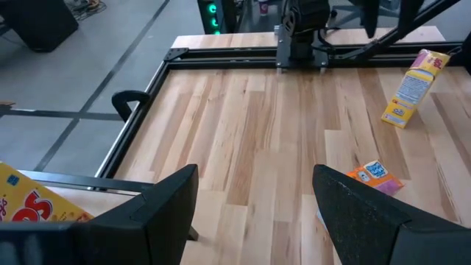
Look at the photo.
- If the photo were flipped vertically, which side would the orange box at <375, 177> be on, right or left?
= right
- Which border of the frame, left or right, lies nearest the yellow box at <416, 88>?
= right
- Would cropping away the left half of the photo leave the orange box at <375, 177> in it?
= yes
